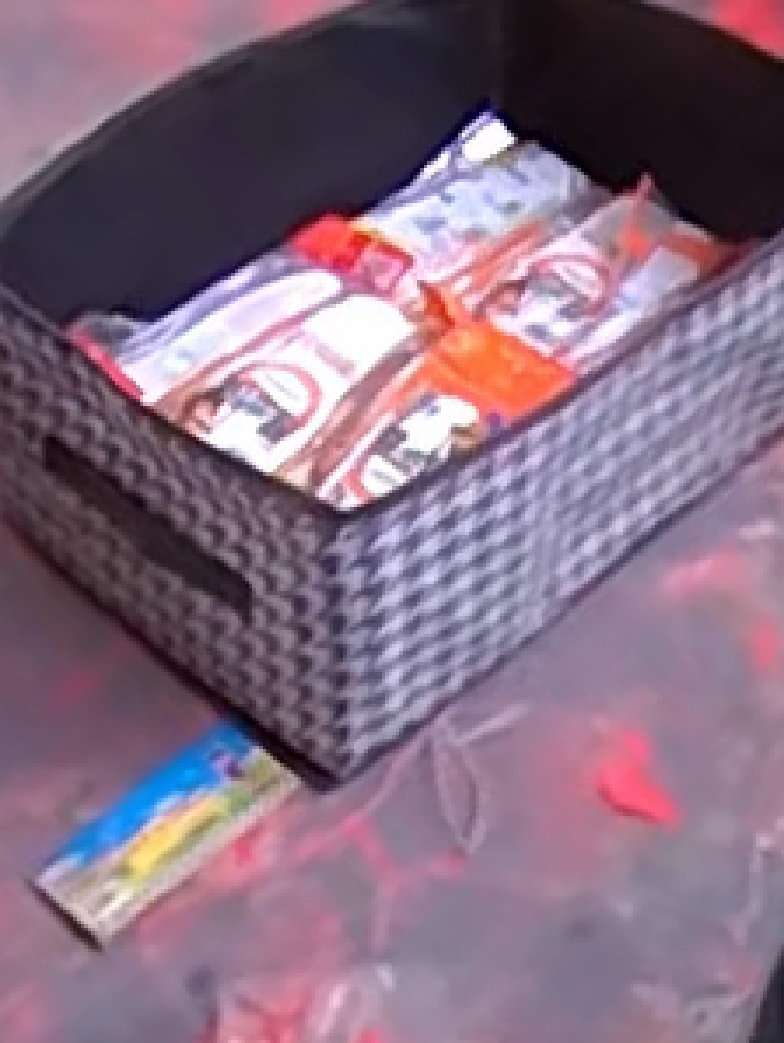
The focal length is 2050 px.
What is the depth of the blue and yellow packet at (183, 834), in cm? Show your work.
Edge pixels: (60, 912), (265, 747)
True size ≈ 12.5 cm
Size in the image = √((265 − 60)² + (912 − 747)²) = 263 px
Depth = focal length × true size / size in the image = 2050 × 12.5 / 263 = 97.4 cm
